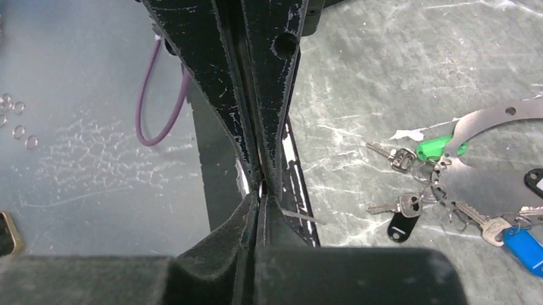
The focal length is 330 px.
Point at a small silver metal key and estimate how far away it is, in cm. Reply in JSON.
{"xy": [401, 157], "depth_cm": 34.7}
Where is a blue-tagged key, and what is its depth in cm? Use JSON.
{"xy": [522, 244], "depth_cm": 28.9}
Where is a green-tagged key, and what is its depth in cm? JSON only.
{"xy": [430, 148], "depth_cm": 34.0}
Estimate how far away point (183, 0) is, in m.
0.09
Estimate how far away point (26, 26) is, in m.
0.58
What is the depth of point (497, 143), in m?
0.32
